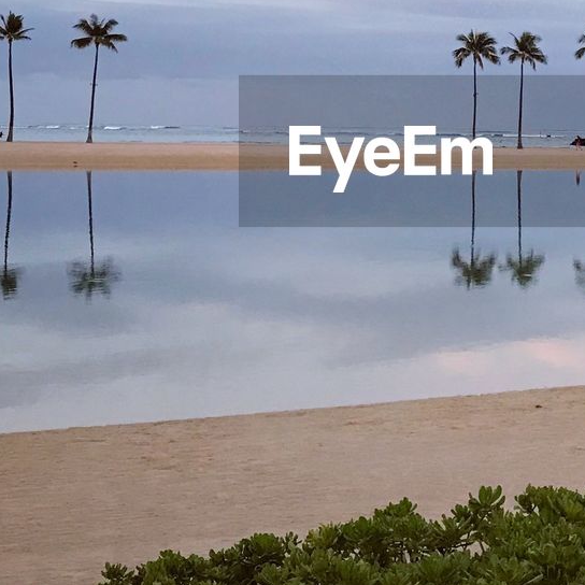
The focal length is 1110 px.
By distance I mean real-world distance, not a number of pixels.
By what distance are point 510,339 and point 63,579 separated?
10.8 metres

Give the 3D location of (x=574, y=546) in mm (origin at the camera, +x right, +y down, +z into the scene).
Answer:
(938, 841, 3729)

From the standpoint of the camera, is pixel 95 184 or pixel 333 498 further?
pixel 95 184

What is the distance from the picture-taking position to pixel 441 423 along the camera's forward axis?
10.7 metres

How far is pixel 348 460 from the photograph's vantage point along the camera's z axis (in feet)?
31.0

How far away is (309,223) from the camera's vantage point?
120ft

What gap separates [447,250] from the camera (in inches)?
1111

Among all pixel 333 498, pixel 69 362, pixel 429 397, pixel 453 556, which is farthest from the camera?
pixel 69 362

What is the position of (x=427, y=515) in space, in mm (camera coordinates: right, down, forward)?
(919, 1487, 7656)

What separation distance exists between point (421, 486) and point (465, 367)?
240 inches

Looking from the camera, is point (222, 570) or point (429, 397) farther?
point (429, 397)

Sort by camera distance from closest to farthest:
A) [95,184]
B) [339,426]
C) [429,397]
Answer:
[339,426] < [429,397] < [95,184]

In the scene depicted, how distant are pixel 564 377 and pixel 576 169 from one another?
6037 cm

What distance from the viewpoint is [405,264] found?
25.4m

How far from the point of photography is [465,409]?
36.9 ft

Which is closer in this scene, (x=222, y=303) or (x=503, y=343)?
(x=503, y=343)

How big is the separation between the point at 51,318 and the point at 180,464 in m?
9.32

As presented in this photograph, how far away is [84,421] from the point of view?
1213cm

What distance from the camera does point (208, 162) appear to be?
71863 millimetres

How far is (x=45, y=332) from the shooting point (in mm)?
17196

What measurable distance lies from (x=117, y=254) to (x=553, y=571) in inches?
958

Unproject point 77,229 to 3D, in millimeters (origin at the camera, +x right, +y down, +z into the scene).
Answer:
(-6088, -1870, 33169)

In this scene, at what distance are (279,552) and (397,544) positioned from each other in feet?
1.41
